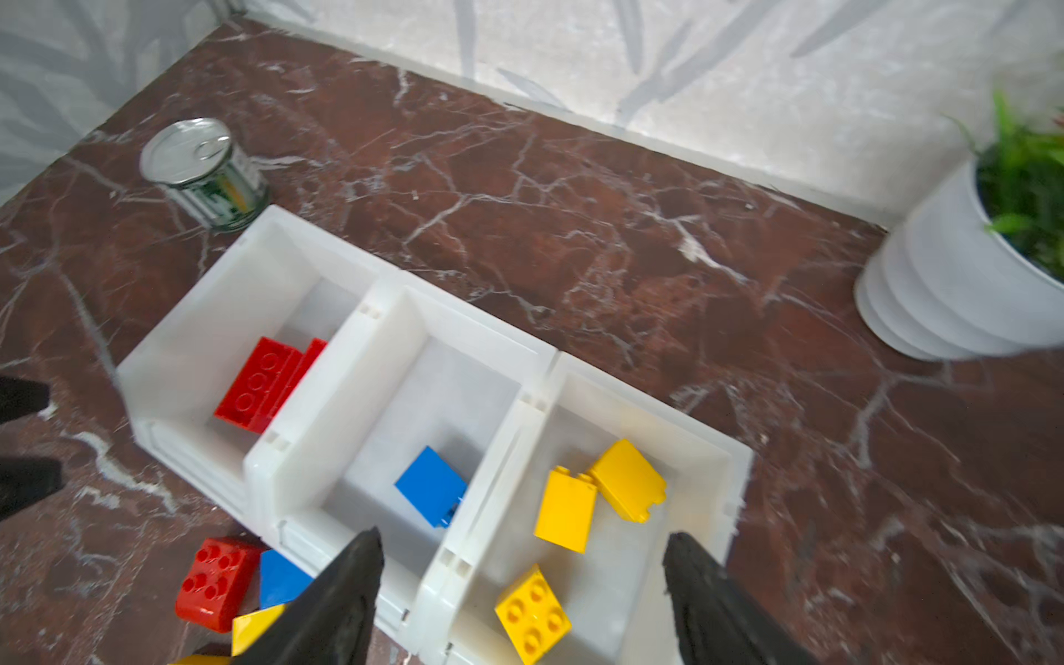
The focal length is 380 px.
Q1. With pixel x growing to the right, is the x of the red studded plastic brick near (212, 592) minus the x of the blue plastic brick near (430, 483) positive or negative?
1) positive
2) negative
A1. 2)

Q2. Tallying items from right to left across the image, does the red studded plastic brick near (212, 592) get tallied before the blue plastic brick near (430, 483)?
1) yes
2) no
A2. 2)

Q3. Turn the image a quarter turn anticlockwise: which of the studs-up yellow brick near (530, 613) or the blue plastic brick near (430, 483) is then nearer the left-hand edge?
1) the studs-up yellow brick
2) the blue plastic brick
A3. 2)

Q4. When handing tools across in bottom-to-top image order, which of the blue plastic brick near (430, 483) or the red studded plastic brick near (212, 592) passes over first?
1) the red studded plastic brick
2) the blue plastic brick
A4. 1)

